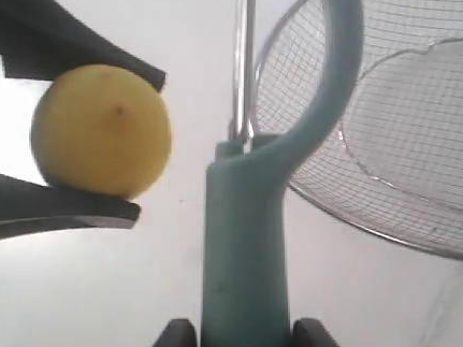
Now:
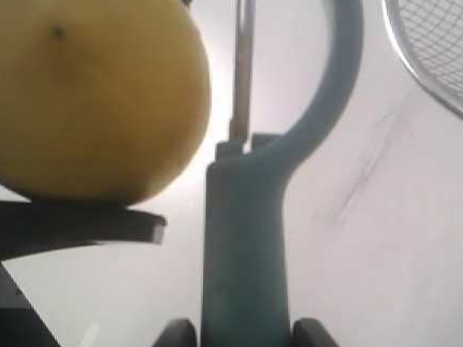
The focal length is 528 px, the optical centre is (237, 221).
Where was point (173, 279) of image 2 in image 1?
[53, 311]
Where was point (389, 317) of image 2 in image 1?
hidden
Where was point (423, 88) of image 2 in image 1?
hidden
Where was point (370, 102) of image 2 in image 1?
hidden
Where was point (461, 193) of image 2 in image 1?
[289, 242]
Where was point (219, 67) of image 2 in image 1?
hidden
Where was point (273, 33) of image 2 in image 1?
hidden
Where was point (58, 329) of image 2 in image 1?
out of view
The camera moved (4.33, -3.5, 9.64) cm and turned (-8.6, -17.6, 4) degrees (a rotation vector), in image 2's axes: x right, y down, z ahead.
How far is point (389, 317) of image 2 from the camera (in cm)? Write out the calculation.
Same point in image 1: hidden, so can't triangulate
Depth by eye ≈ 28.4 cm
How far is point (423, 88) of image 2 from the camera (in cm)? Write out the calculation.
Same point in image 1: hidden, so can't triangulate
Depth by eye ≈ 21.9 cm
